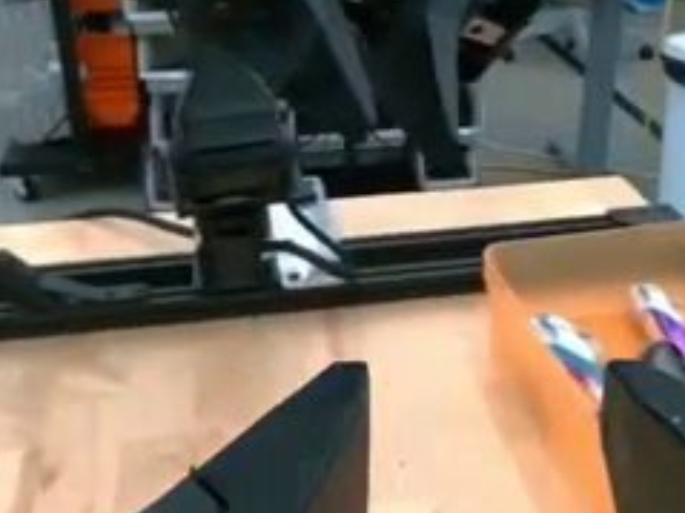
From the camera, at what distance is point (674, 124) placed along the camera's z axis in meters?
2.265

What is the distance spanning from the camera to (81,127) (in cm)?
276.1

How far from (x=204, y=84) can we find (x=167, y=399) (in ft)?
0.700

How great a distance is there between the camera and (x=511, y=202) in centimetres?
85.4

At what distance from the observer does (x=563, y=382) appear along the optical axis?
1.774 ft

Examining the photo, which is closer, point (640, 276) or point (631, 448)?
point (631, 448)

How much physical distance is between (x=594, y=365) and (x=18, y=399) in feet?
1.267

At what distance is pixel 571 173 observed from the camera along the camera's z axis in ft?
9.630

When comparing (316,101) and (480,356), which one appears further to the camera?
(480,356)

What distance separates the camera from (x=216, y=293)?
70.3 centimetres

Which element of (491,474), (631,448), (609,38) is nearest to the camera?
(631,448)

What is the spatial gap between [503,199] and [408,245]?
0.479 feet

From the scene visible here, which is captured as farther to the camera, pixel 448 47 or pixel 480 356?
pixel 480 356

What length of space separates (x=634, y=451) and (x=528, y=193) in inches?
31.38

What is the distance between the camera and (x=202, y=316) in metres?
0.700

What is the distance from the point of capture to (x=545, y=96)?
11.526ft

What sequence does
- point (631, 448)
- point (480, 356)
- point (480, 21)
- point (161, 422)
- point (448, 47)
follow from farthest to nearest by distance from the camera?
point (480, 356), point (161, 422), point (480, 21), point (448, 47), point (631, 448)

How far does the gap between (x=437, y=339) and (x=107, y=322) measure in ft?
0.793

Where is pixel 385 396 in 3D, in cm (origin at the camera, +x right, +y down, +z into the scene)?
(3.0, 9.3, 61.8)

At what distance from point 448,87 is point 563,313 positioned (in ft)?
1.301

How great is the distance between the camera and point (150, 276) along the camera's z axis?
28.72 inches

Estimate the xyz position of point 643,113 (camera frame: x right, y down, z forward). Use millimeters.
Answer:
(1084, -514, 3254)

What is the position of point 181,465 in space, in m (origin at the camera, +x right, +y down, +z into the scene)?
(-0.095, 0.126, 0.565)
